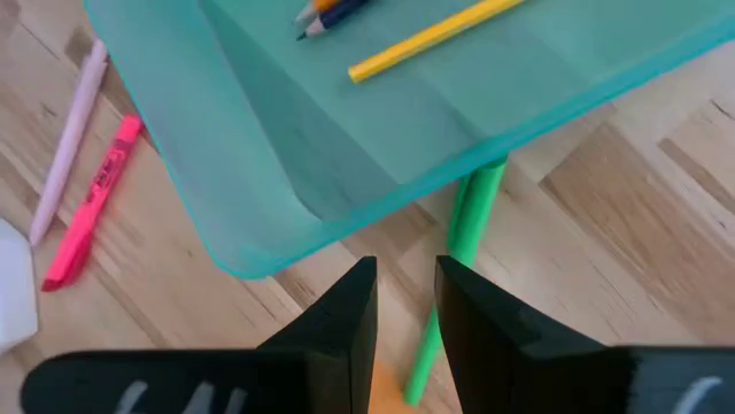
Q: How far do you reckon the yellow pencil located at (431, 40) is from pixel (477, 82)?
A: 2.8 cm
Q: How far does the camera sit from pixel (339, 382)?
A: 4.7 cm
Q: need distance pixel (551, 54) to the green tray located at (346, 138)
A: 10.0 cm
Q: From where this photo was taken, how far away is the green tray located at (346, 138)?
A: 18.7 cm
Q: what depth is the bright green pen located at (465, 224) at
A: 17.0 cm
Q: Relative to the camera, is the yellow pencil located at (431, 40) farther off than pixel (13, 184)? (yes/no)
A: no
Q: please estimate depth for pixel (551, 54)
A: 15.9 cm
